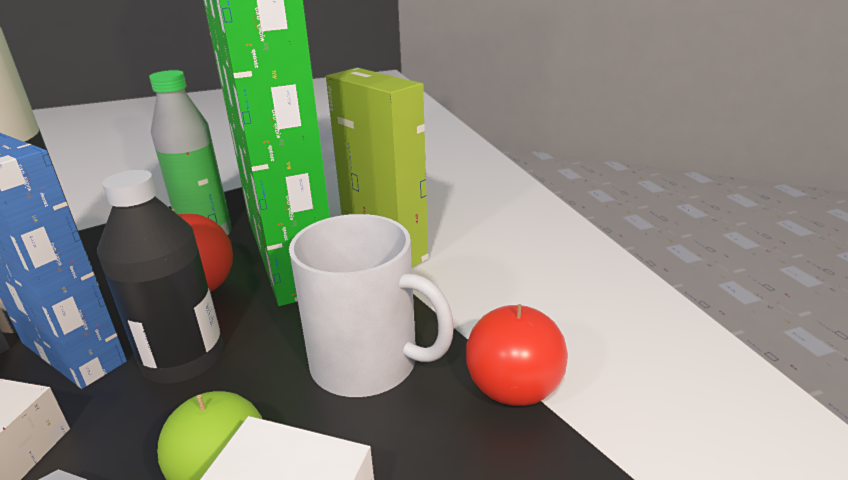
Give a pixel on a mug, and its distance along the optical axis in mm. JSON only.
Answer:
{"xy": [362, 305], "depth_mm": 370}

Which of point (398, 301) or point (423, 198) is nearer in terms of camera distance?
point (398, 301)

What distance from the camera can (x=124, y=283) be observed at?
38.2 centimetres

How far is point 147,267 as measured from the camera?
378 mm

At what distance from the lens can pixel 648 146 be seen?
9.351 feet

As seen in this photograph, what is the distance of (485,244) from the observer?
593 millimetres

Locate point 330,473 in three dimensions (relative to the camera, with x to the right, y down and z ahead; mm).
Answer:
(-45, 113, 278)

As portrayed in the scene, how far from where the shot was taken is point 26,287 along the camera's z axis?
1.285 feet

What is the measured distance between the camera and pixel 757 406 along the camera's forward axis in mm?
394

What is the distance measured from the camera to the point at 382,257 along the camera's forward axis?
439 millimetres

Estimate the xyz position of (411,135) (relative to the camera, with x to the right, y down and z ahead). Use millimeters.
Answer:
(-11, -90, 492)

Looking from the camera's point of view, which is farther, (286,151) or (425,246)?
(425,246)

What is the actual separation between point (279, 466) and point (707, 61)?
280.4 centimetres

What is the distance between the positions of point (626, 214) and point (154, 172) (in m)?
2.079

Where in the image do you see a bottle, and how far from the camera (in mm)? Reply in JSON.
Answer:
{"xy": [186, 151], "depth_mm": 556}

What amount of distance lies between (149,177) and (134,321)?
10.2cm

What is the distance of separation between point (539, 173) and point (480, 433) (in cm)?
257.9

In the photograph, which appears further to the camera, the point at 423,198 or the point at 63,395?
the point at 423,198

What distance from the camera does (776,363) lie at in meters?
1.646
